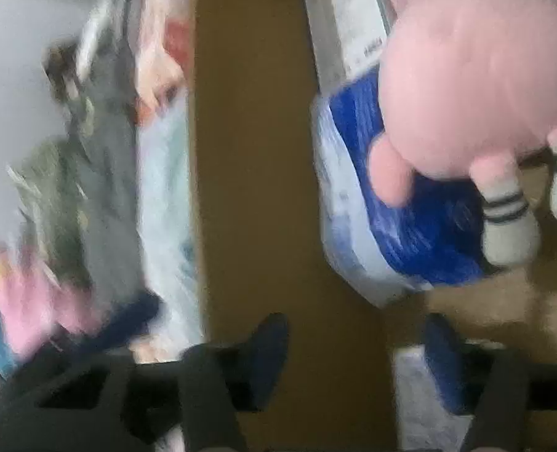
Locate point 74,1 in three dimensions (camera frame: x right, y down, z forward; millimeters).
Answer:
(-1332, -1363, 2430)

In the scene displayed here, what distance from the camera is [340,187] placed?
0.252 m

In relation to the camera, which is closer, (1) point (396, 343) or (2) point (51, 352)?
(2) point (51, 352)

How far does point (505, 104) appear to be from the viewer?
16.0cm

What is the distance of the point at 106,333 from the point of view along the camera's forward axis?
225 mm

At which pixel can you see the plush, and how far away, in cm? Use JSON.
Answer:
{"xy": [482, 87], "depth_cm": 16.0}

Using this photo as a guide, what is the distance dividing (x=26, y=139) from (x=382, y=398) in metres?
3.060

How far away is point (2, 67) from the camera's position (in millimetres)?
2643

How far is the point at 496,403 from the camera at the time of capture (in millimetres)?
66

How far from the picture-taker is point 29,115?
2.732 meters

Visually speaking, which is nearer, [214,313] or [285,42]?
[214,313]

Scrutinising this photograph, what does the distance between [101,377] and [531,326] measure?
0.654 feet

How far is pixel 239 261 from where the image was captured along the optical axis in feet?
0.814

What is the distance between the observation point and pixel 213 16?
0.289 meters

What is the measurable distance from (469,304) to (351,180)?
0.308 feet

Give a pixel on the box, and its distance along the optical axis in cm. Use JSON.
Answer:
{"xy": [254, 149], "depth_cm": 27.6}

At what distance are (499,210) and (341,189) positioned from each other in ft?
0.314

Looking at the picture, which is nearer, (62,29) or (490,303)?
(490,303)

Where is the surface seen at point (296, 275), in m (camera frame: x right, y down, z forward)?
(0.010, 0.028, 0.262)
